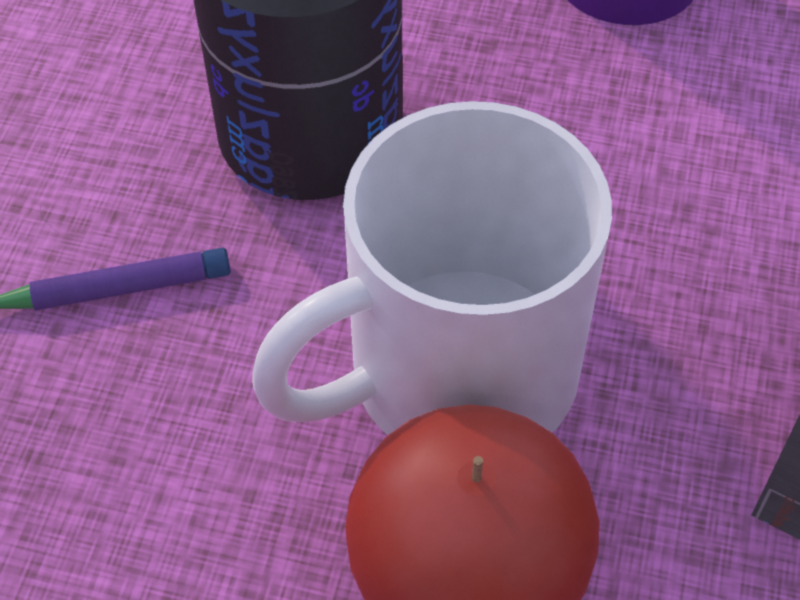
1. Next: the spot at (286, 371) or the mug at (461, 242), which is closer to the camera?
The spot at (286, 371)
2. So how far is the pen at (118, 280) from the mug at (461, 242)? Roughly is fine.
5 inches
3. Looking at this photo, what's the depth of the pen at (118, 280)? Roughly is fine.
19 inches
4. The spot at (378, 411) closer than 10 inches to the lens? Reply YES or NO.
NO
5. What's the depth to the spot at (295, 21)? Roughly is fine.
17 inches
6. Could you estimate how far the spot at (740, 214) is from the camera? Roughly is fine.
20 inches
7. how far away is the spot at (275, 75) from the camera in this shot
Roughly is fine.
17 inches
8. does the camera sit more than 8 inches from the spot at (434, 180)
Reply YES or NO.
YES
